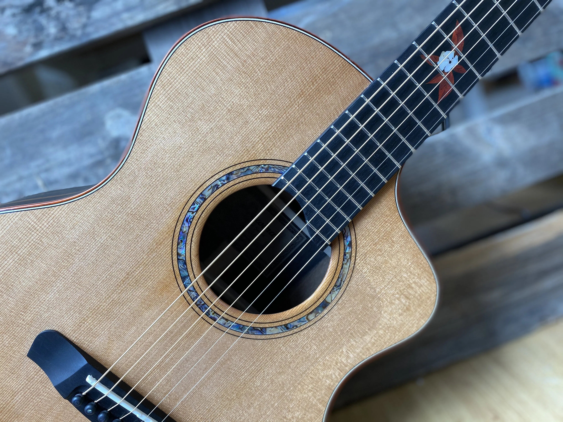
Need depth of the soundhole at (x=262, y=256) from the camera. (in centimeters) Use a full sentence.
Answer: The z-distance from the camera to the soundhole at (x=262, y=256) is 43 cm.
What's the 3D distance the point at (x=427, y=284) to the point at (x=243, y=249), in centimeters? Use a full sentence.
Answer: A string stretched from the point at (x=427, y=284) to the point at (x=243, y=249) would measure 14 cm.
Estimate depth: the point at (x=243, y=249). (in centimeters) Use a full sentence.
Answer: From the viewpoint of this photo, the point at (x=243, y=249) is 43 cm away.
What's the distance from my viewpoint to the point at (x=427, y=284), in centimeters? Use a full sentence.
Answer: The point at (x=427, y=284) appears at a camera distance of 42 cm.
the depth at the point at (x=180, y=227), in centimeters? Use a full sentence.
Answer: The distance between the lens and the point at (x=180, y=227) is 39 cm.
What distance separates the soundhole at (x=262, y=256) from the point at (x=56, y=329), in centimeters? Use a full sentence.
Answer: The 3D distance between the soundhole at (x=262, y=256) and the point at (x=56, y=329) comes to 15 cm.
